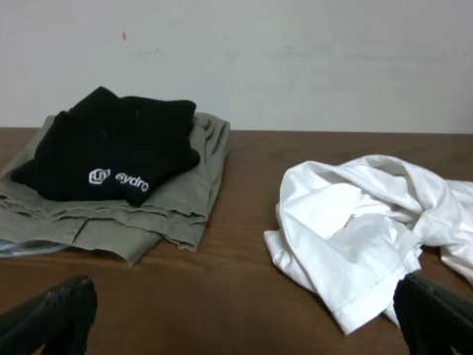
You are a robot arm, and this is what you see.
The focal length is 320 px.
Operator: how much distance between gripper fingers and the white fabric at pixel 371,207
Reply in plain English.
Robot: Distance from the claw tips to the white fabric at pixel 371,207 is estimated at 290 millimeters.
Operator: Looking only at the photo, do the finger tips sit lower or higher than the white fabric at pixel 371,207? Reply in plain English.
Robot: The finger tips are lower in the photo.
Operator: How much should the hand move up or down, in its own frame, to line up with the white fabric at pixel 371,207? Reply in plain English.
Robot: The gripper's vertical error to the white fabric at pixel 371,207, expressed in its own frame, is 111 millimeters down.
